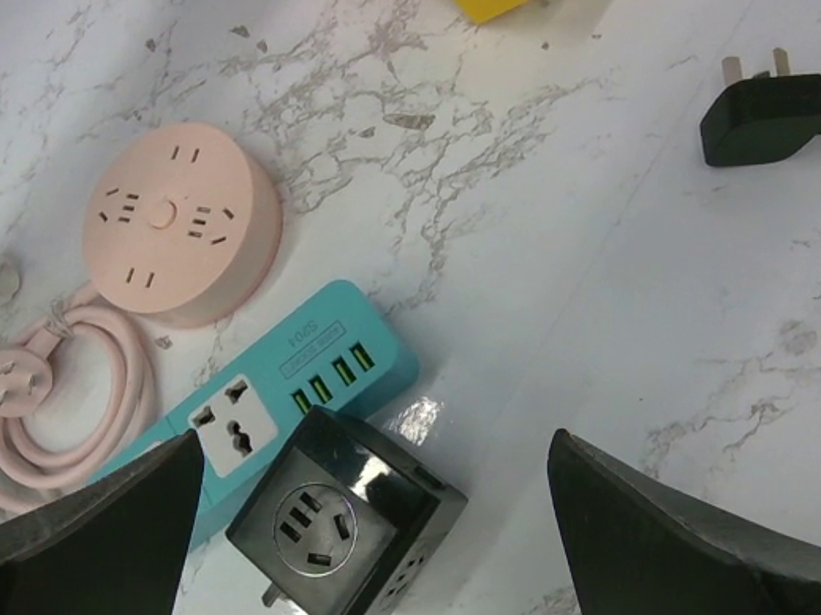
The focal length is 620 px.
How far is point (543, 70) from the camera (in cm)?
28.6
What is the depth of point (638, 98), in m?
0.269
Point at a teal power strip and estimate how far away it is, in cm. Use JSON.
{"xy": [307, 365], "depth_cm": 25.8}
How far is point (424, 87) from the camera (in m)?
0.304
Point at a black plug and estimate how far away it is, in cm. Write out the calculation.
Pixel: (764, 117)
Edge pixels: (783, 50), (799, 148)
Apparent size = √((799 - 783)² + (148 - 50)²) = 99 px
Physical size ≈ 3.7 cm
Distance from the camera = focal length · physical size / apparent size = 620 · 3.7 / 99 = 23.2 cm
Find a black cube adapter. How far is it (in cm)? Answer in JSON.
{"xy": [348, 524], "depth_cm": 20.9}
